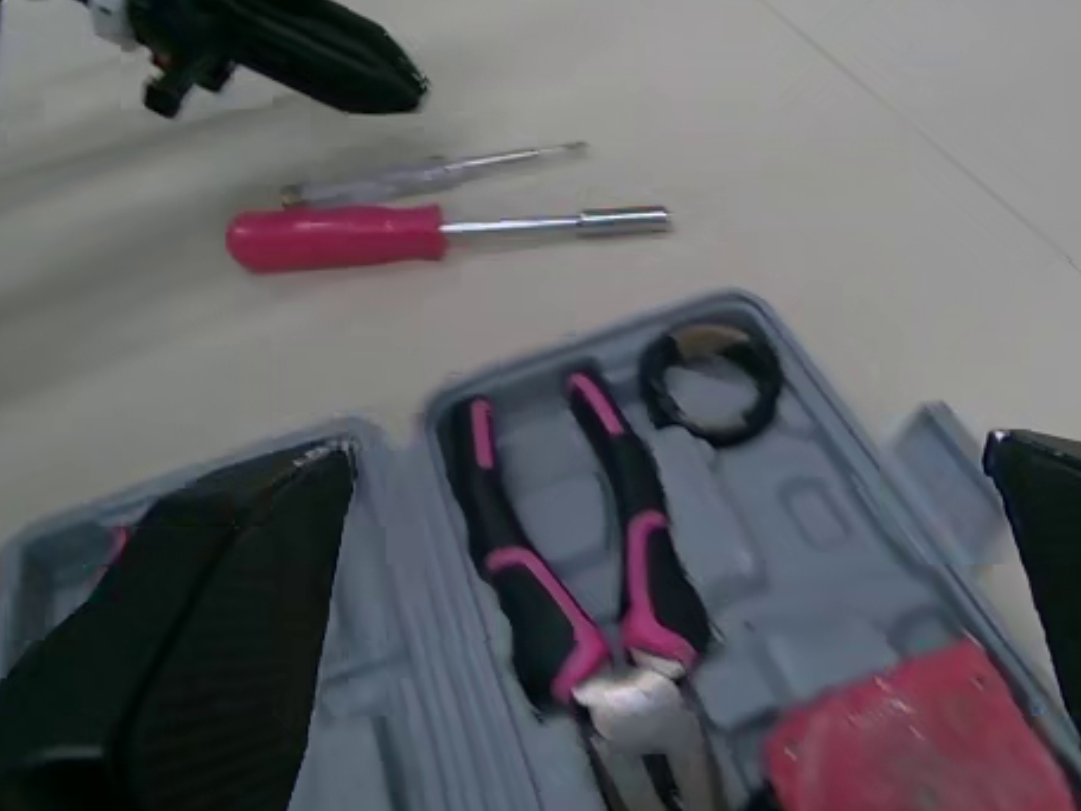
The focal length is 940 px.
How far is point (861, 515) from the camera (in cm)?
26.4
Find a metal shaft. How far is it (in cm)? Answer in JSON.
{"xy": [641, 219], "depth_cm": 36.9}
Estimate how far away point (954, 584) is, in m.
0.242
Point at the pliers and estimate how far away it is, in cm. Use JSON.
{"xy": [641, 729], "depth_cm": 22.8}
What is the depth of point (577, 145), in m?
0.414
